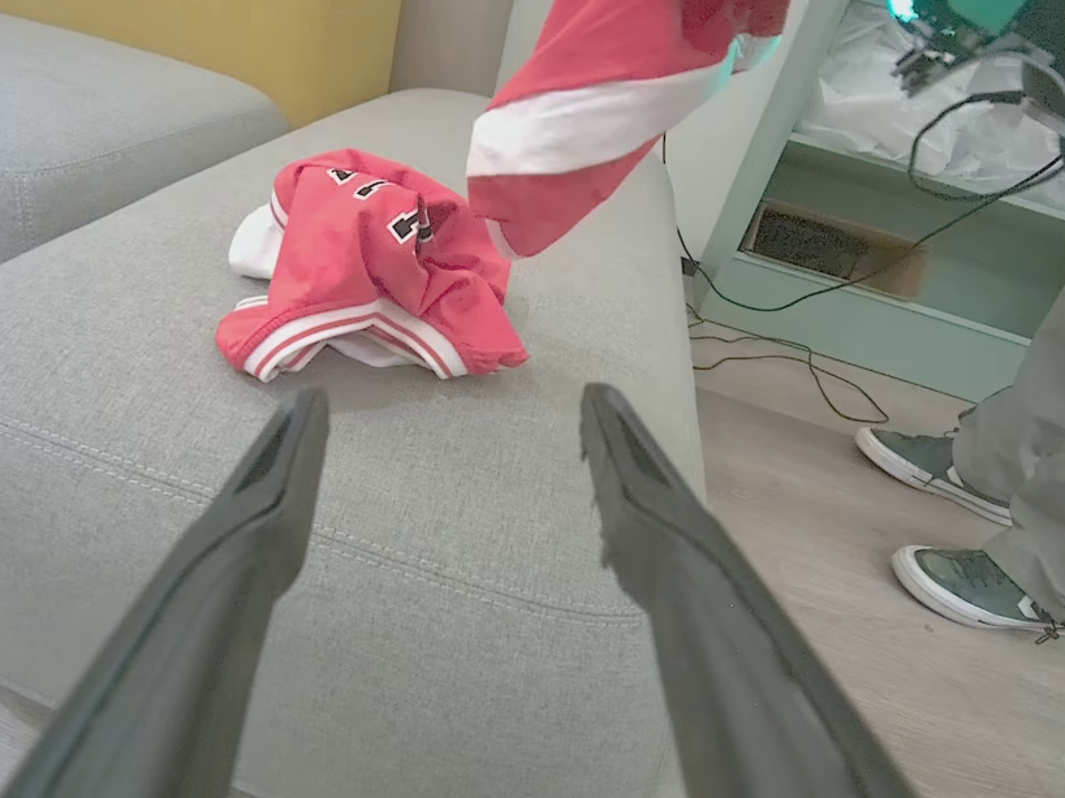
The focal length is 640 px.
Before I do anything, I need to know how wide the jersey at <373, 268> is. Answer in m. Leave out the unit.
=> 0.129
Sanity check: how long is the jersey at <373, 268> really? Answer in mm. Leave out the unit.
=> 193
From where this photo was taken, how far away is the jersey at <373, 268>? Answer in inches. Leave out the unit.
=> 13.8
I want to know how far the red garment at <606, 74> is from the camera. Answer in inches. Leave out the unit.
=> 9.3
